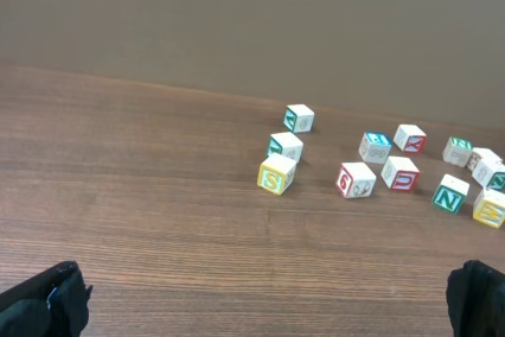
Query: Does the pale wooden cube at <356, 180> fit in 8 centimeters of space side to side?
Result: yep
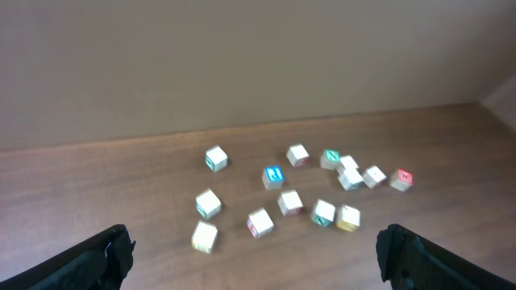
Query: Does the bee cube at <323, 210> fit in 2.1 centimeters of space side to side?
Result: nope
